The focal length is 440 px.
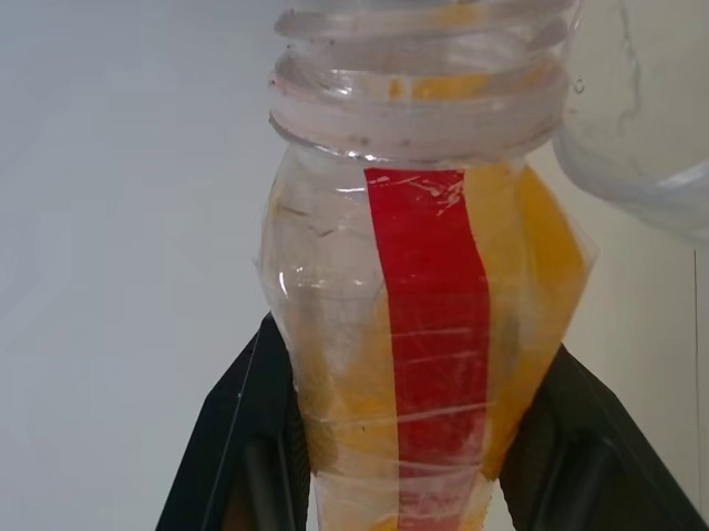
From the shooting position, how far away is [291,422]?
0.206 ft

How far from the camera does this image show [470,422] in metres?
0.064

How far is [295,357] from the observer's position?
0.065 metres

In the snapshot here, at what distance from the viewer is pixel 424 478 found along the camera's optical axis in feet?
0.226

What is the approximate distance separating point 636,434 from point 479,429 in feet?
0.073

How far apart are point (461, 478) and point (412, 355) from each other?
26 mm

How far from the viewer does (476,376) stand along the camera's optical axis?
6.1 centimetres

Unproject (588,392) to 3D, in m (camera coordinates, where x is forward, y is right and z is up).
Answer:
(0.064, 0.035, -0.018)

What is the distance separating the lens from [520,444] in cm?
6.7

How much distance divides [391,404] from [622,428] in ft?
0.108

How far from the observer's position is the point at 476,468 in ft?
0.228

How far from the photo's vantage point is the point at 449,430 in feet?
0.211

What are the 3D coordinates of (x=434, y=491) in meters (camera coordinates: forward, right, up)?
(0.071, 0.013, -0.037)

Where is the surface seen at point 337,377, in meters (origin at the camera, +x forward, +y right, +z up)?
(0.063, -0.003, -0.016)

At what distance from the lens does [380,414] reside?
0.208 feet
